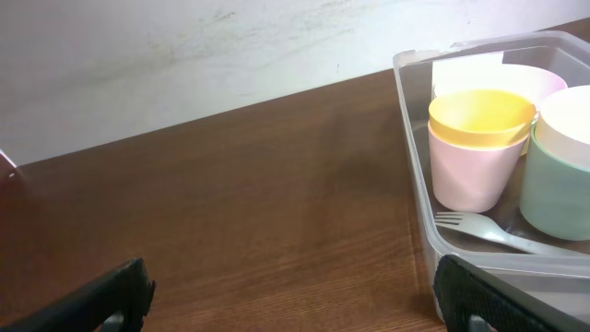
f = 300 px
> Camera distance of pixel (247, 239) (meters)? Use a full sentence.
In camera coordinates, pixel (247, 239) has a depth of 0.328 m.
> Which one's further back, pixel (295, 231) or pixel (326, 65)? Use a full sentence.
For pixel (295, 231) versus pixel (326, 65), the deeper object is pixel (326, 65).
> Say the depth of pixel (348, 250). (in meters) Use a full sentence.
Looking through the camera, pixel (348, 250) is about 0.288 m away.
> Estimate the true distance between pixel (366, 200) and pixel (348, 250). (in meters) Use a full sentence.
The distance of pixel (366, 200) from pixel (348, 250) is about 0.069 m.
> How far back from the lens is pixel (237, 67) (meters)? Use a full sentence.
The estimated depth of pixel (237, 67) from the camera is 0.566 m.
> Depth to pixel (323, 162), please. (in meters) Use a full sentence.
Pixel (323, 162) is at a depth of 0.407 m.
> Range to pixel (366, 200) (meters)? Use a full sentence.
Relative to the camera, pixel (366, 200) sits at a depth of 0.335 m.
